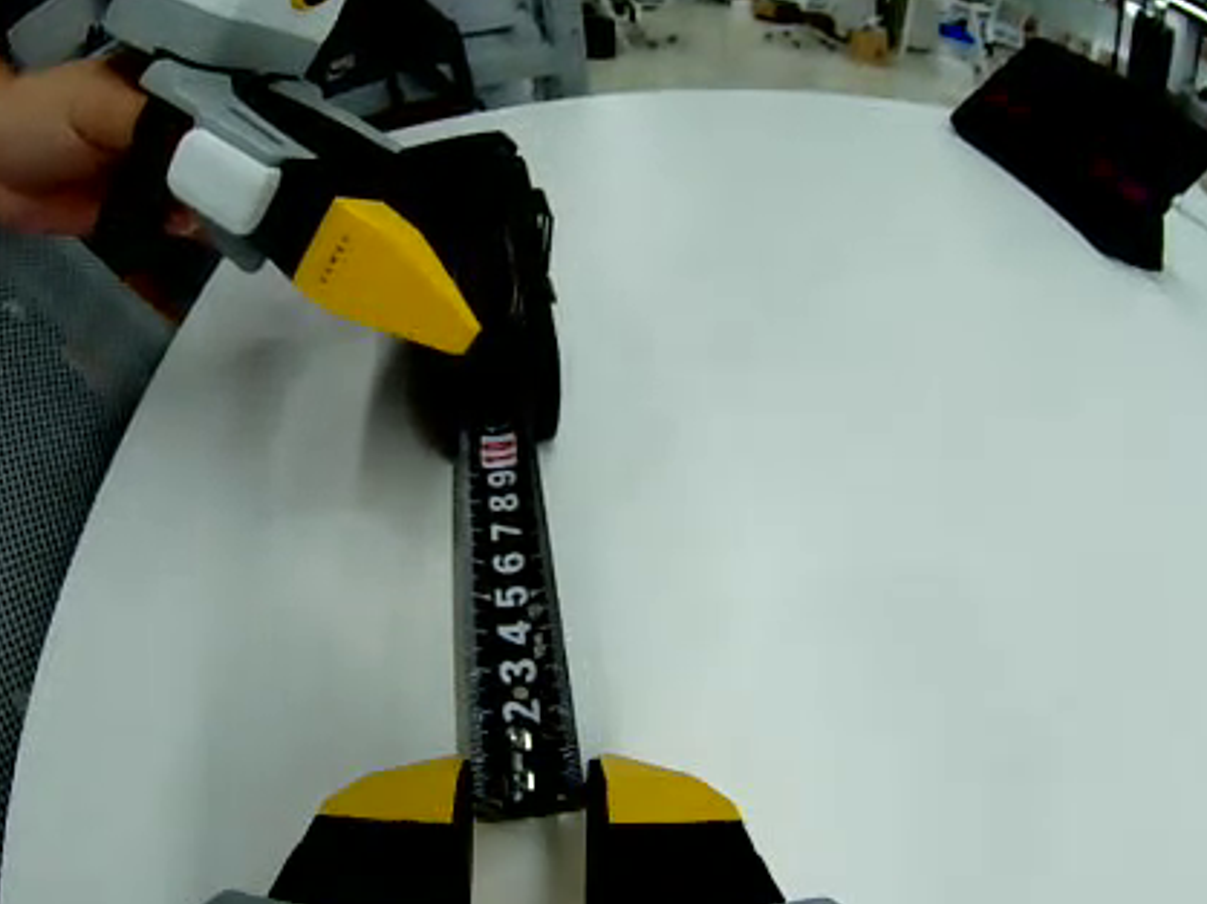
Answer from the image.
Q1. need width of the tape measure at pixel 518,743
Answer in a sentence.
A1. The tape measure at pixel 518,743 has a width of 2 centimeters.

